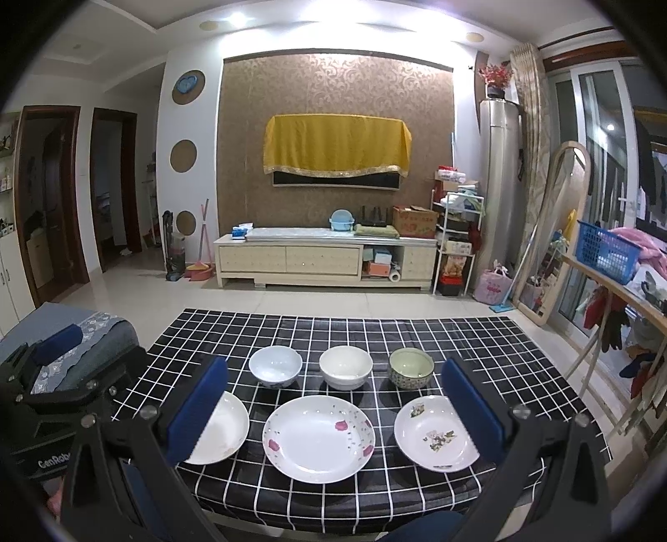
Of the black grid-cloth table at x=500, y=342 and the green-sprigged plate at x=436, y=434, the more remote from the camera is the black grid-cloth table.
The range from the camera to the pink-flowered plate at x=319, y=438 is 40 centimeters.
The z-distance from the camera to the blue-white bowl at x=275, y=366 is 55 centimeters.
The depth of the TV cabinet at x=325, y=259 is 192 centimeters.
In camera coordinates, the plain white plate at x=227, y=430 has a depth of 39 centimeters.
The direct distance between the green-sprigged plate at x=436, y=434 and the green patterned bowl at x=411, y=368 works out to 17 centimeters.
